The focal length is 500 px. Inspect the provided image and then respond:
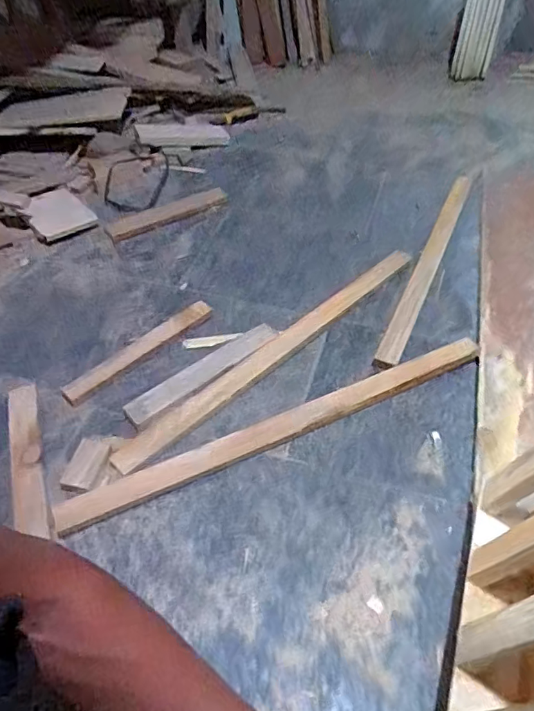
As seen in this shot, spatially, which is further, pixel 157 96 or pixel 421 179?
pixel 157 96

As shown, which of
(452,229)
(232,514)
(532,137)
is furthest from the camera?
(532,137)

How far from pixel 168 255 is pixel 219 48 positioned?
3.194ft

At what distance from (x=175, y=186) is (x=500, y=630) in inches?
45.06

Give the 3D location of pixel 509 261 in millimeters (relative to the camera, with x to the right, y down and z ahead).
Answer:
(466, -180, 958)

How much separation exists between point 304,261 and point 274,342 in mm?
265

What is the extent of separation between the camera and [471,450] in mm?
686

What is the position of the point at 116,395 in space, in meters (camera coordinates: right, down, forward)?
(-0.231, 0.062, 0.768)

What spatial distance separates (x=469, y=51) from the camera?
158.8 cm

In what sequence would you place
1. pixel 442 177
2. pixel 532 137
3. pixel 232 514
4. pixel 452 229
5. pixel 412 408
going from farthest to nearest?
pixel 532 137
pixel 442 177
pixel 452 229
pixel 412 408
pixel 232 514

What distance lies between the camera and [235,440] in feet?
2.246

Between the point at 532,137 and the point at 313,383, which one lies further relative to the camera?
the point at 532,137

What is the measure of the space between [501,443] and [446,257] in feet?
1.440

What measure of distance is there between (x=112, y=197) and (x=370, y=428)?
92.3 cm

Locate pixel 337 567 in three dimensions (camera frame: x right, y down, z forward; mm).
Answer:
(83, 251, 590)

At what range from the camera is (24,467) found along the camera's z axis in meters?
0.672

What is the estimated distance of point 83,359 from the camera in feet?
2.741

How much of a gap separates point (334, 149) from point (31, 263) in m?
0.833

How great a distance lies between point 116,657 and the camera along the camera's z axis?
34.7cm

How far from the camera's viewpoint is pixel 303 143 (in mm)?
1374

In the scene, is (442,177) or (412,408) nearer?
(412,408)

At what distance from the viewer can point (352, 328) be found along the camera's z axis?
862 mm

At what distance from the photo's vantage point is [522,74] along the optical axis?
1618mm
